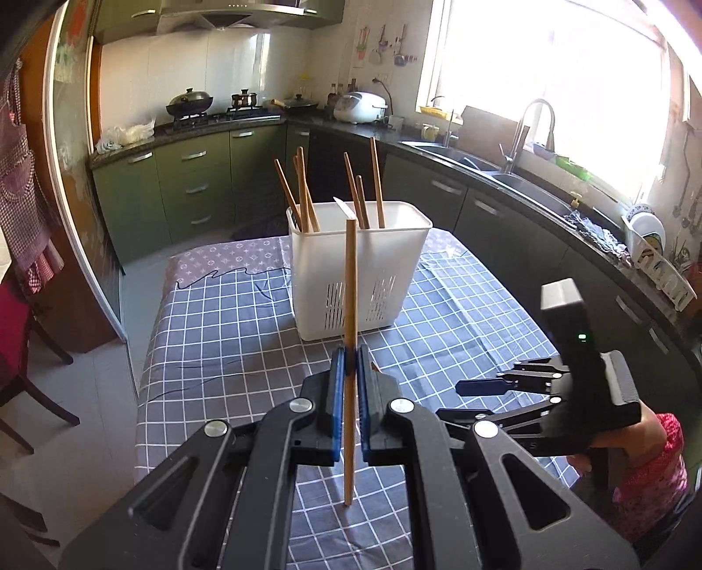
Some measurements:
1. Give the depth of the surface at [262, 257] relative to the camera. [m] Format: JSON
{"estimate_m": 0.454}
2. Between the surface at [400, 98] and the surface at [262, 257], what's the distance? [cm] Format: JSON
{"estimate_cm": 159.6}
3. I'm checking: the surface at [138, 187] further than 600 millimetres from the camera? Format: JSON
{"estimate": true}
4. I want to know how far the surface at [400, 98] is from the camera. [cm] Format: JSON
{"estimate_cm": 141.8}
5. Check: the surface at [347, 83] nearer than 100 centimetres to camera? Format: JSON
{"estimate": false}
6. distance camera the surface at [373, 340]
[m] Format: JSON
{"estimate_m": 0.347}
